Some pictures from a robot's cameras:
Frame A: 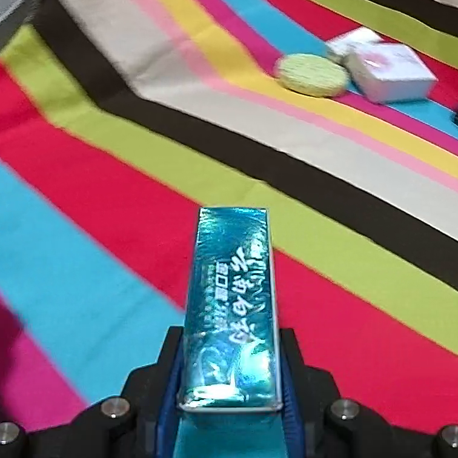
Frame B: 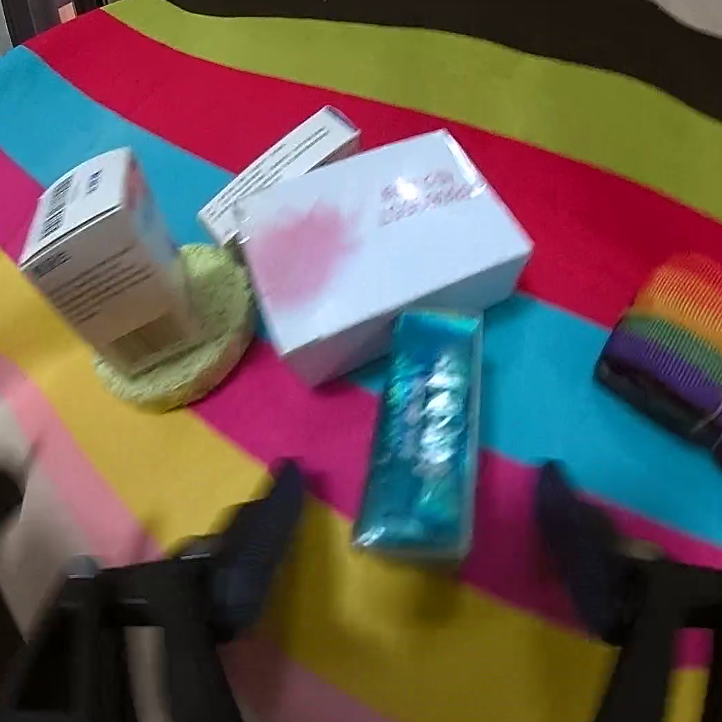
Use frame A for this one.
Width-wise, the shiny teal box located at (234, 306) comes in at 2.6 cm.
